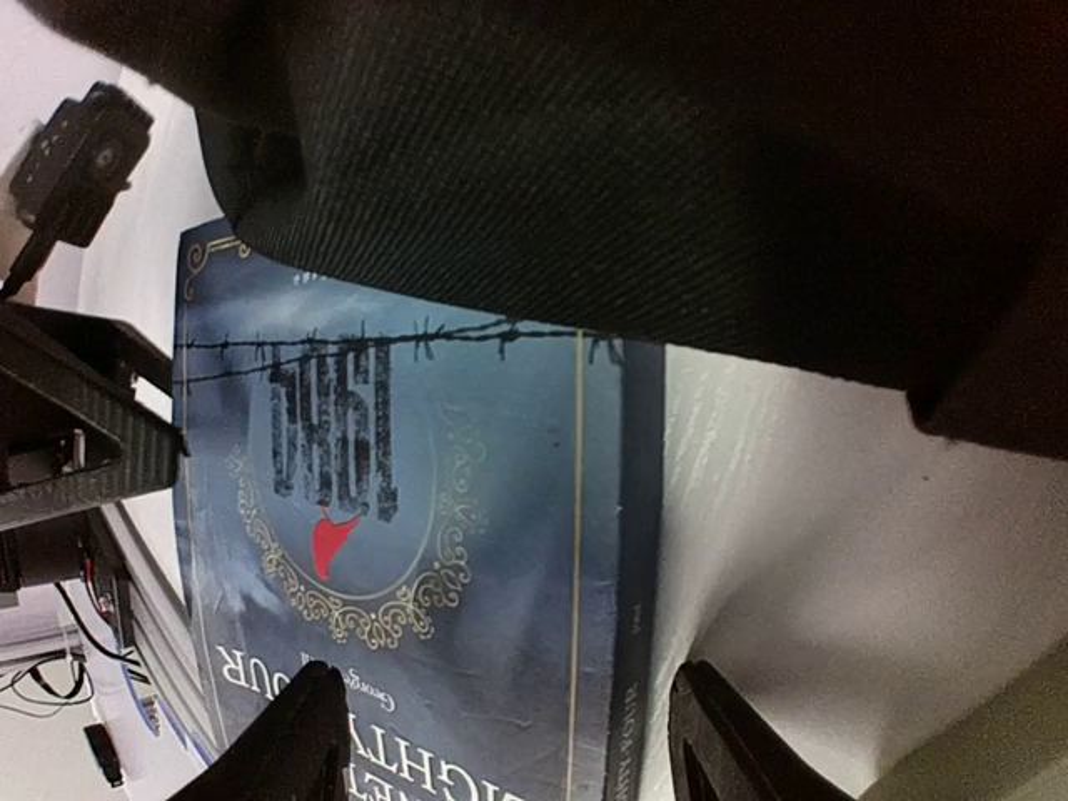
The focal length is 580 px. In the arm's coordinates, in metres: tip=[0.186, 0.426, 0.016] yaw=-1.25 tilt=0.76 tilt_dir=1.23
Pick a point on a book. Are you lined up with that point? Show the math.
Book: at (418, 568)
Where the gripper would land if lowered straight down: (543, 683)
Gap right in the image ≈ -0.030 m
Gap up in the image ≈ 0.018 m
Image right, in the arm's axes = (cos(yaw), sin(yaw)) = (cos(-1.25), sin(-1.25)) = (0.315, -0.949)
Image up, in the arm's axes = (-sin(yaw), cos(yaw)) = (0.949, 0.315)
Move = gap right × image right + gap up × image up = -0.030 × (0.315, -0.949) + 0.018 × (0.949, 0.315) = (0.008, 0.034) m
Goal = tip + move = (0.186, 0.426) + (0.008, 0.034) = (0.194, 0.460) m
Distance to move = √(0.008² + 0.034²) = 0.035 m
Lined up (within 0.02 m)? 0.035 ≥ 0.02, so no
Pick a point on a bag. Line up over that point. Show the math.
Bag: at (634, 151)
Where the gripper would land if lowered straight down: (543, 683)
Gap right in the image ≈ 0.026 m
Gap up in the image ≈ 0.083 m
Image right, in the arm's axes = (cos(yaw), sin(yaw)) = (cos(-1.25), sin(-1.25)) = (0.315, -0.949)
Image up, in the arm's axes = (-sin(yaw), cos(yaw)) = (0.949, 0.315)
Move = gap right × image right + gap up × image up = 0.026 × (0.315, -0.949) + 0.083 × (0.949, 0.315) = (0.087, 0.001) m
Goal = tip + move = (0.186, 0.426) + (0.087, 0.001) = (0.273, 0.427) m
Distance to move = √(0.087² + 0.001²) = 0.087 m
Lined up before moving (within 0.02 m)? 0.087 ≥ 0.02, so no
